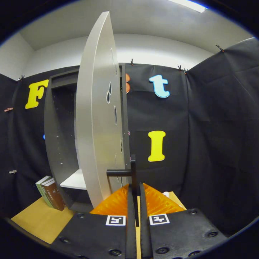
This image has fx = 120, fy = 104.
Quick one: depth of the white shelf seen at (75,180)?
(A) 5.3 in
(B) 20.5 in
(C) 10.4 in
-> (B) 20.5 in
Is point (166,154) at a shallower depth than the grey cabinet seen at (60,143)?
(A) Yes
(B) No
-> (B) No
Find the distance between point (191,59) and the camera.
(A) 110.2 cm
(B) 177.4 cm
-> (A) 110.2 cm
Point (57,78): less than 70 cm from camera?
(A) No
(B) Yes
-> (B) Yes
